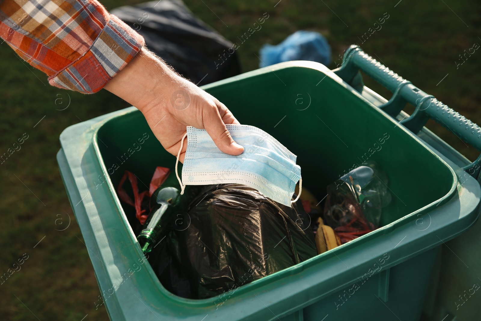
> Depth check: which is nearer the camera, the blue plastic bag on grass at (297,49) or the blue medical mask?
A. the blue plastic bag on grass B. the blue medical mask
B.
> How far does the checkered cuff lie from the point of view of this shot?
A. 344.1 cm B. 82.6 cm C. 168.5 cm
B.
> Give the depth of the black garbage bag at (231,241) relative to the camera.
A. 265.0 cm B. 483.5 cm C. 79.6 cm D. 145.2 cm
C.
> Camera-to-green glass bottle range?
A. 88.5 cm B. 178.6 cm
A.
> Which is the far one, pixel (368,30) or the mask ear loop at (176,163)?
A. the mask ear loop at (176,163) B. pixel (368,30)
B.
